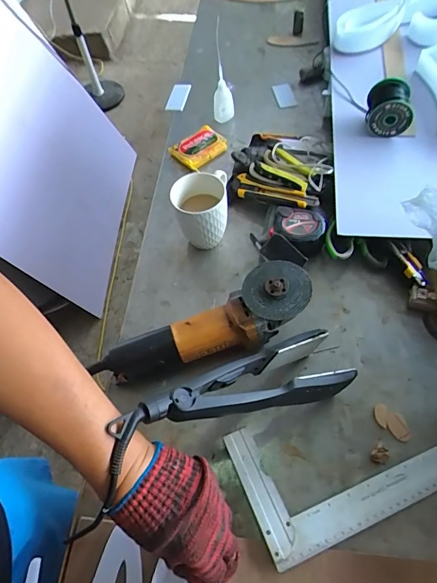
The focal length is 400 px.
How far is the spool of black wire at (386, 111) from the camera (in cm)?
70.0
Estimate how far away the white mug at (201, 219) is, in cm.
64.6
